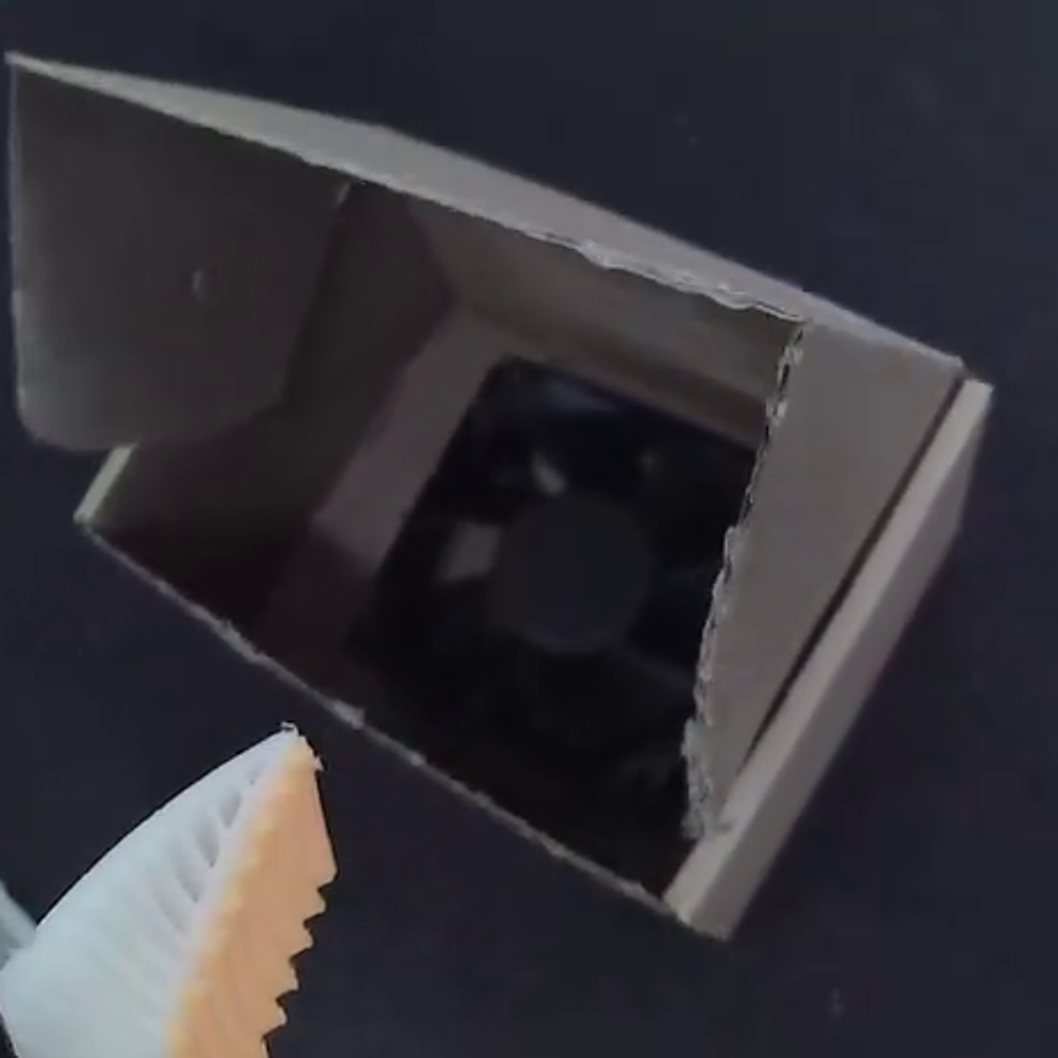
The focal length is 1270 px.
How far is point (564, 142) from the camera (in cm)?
40.1
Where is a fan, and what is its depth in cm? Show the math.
Location: (559, 552)
Edges: (508, 746), (643, 407)
Apparent span = sqrt((643 - 508)^2 + (746 - 407)^2) = 365 px
Real span: about 10.0 cm
Depth = focal length * real span / apparent span = 1270 * 10.0 / 365 = 34.8 cm
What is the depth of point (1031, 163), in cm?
38.1
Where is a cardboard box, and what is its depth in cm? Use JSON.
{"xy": [274, 297], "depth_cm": 29.8}
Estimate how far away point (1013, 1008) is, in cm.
29.8
